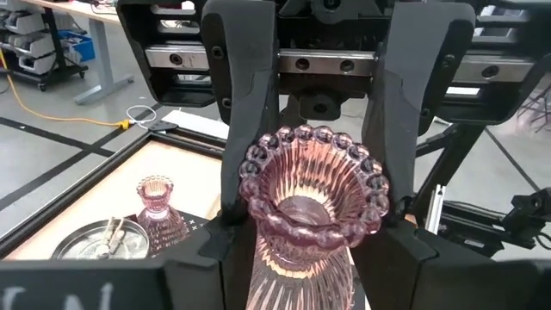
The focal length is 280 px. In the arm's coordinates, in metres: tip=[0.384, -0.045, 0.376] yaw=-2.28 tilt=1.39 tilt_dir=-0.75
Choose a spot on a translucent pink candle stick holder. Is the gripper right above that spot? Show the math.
Translucent pink candle stick holder: at (312, 194)
Going straight down, the gripper lands at: (303, 206)
Gap right in the picture ≈ -0.001 m
Gap up in the picture ≈ -0.008 m (as if seen from straight overhead; perspective puts the point's pixel above the landing spot)
Picture right, in the arm's axes = (cos(yaw), sin(yaw)) = (cos(-2.28), sin(-2.28)) = (-0.651, -0.759)
Picture up, in the arm's axes = (-sin(yaw), cos(yaw)) = (0.759, -0.651)
Move = gap right * picture right + gap up * picture up = -0.001 * (-0.651, -0.759) + (-0.008) * (0.759, -0.651) = (-0.005, 0.006) m
Goal = tip + move = (0.384, -0.045) + (-0.005, 0.006) = (0.379, -0.039) m
Length of the move = sqrt((-0.005)^2 + 0.006^2) = 0.008 m
Lined up (within 0.02 m)? 0.008 < 0.02, so yes
